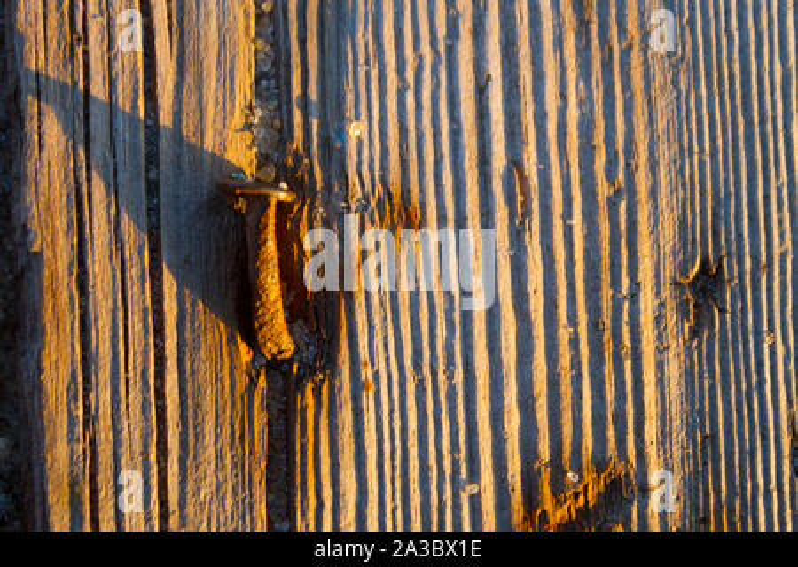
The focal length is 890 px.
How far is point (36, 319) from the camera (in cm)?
20.3
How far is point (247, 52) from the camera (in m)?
0.205
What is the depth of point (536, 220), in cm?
20.6
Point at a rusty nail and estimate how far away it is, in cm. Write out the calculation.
Position in the image: (263, 261)
Opposite edges: (252, 181), (277, 358)
Apparent size = √((277 - 252)² + (358 - 181)²) = 179 px
Real size ≈ 4.0 cm
Distance from the camera = focal length × real size / apparent size = 890 × 4.0 / 179 = 19.9 cm
